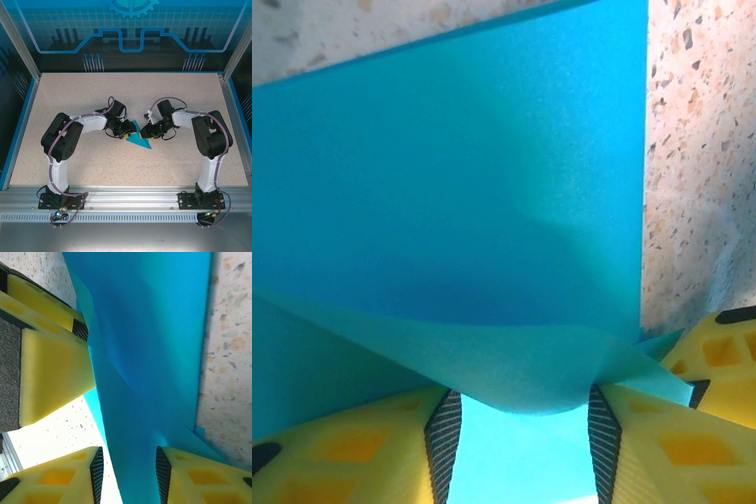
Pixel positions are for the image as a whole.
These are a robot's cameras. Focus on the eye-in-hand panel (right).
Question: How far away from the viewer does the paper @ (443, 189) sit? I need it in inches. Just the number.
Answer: 2.8

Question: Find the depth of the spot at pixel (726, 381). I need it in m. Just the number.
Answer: 0.117

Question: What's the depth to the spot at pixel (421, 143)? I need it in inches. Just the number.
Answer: 2.6

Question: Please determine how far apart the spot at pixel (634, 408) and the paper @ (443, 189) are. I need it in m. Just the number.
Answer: 0.052

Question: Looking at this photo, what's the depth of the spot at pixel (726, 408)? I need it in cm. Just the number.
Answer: 12.5

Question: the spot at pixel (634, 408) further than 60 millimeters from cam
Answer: Yep.

